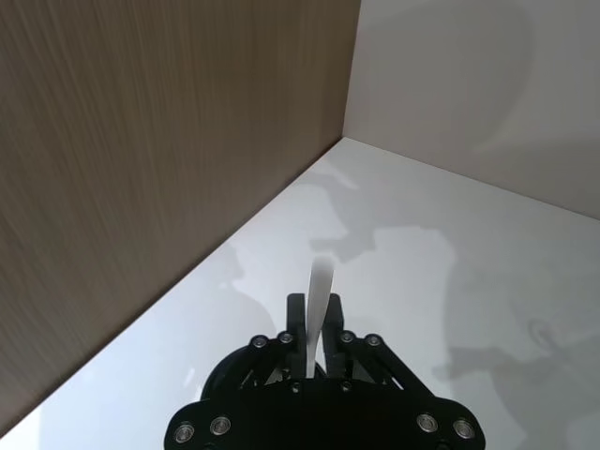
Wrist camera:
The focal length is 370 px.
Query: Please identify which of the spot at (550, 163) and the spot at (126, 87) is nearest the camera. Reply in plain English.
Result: Closer: the spot at (126, 87)
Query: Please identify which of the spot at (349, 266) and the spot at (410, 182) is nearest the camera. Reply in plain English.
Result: Closer: the spot at (349, 266)
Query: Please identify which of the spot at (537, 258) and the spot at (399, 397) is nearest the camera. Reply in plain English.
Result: Closer: the spot at (399, 397)
